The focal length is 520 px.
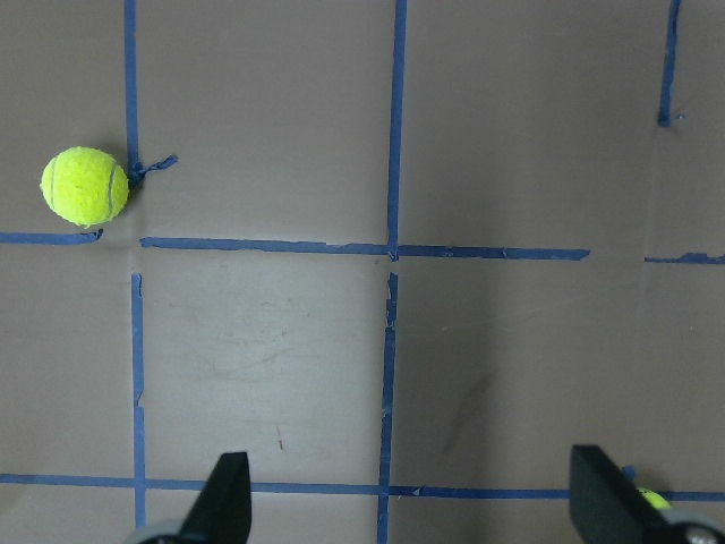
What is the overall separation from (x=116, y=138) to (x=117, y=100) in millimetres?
34

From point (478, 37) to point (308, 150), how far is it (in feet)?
0.59

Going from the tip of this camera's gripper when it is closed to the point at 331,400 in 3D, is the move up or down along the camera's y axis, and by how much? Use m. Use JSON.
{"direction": "down", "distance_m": 0.068}

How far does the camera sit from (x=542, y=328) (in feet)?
1.64

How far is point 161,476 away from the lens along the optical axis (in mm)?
520

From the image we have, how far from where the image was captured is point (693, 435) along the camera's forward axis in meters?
0.52

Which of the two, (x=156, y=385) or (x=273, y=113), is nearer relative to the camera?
(x=273, y=113)

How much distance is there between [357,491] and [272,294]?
8.45 inches

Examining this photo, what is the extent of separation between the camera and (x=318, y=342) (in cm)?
50.2

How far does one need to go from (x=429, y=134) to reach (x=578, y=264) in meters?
0.18

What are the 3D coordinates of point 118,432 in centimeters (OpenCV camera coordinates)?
(-24.4, 15.8, 51.3)

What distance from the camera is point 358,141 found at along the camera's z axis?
47.7cm

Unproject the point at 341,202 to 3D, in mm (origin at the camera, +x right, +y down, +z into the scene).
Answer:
(-24, -63, 484)

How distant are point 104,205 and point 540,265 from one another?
0.39 meters

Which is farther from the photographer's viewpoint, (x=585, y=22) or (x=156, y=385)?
(x=156, y=385)

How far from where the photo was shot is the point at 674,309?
0.50m

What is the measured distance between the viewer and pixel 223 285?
494 millimetres

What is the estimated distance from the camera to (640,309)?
1.635ft

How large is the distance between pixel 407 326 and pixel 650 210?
0.823 feet

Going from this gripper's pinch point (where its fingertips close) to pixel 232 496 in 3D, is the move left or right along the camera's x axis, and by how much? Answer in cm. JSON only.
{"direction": "left", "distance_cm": 4.5}

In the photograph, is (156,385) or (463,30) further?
(156,385)

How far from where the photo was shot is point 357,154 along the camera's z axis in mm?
478

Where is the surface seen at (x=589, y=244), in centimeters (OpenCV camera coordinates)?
(20.8, -2.5, 49.0)

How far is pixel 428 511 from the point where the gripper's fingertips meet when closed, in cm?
41.1

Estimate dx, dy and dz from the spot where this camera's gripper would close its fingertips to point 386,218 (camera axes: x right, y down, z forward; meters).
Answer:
(0.006, -0.108, 0.326)
